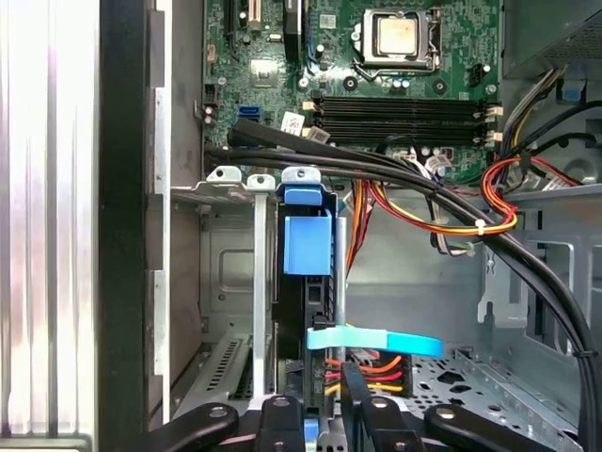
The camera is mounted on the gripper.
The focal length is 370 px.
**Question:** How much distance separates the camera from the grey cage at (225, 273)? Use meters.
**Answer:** About 0.320 m from the camera.

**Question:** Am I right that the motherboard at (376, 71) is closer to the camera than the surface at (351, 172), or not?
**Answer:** No.

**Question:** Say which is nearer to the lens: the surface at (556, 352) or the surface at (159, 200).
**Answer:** The surface at (159, 200) is in front.

